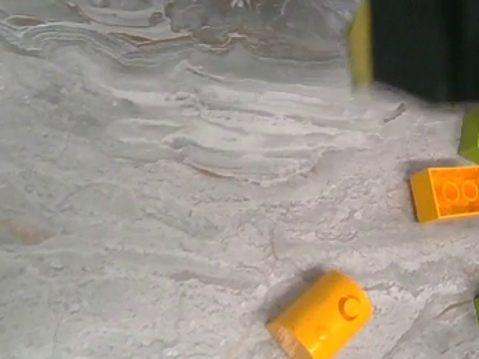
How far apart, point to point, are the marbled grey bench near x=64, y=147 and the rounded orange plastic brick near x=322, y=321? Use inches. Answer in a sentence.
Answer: As the crow flies, the marbled grey bench to the rounded orange plastic brick is 5.9 inches.
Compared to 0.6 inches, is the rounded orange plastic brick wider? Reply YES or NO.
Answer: YES
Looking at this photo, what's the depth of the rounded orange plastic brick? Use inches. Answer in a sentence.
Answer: In camera coordinates, the rounded orange plastic brick has a depth of 10.5 inches.
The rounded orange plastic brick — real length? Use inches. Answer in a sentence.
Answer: The estimated length of the rounded orange plastic brick is 2.0 inches.
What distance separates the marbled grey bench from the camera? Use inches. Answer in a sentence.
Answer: The depth of the marbled grey bench is 10.2 inches.
